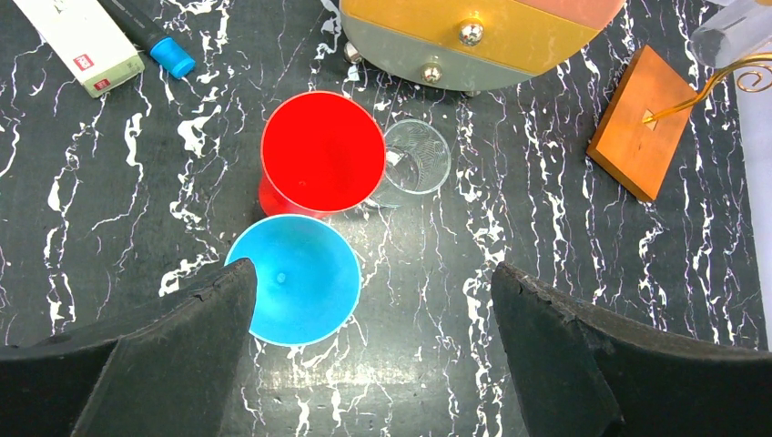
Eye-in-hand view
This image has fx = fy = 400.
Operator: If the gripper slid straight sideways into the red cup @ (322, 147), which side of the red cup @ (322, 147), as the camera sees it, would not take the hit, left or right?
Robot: left
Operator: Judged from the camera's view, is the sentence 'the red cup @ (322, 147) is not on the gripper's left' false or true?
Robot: false
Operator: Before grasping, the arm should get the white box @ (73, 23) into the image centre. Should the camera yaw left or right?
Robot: left
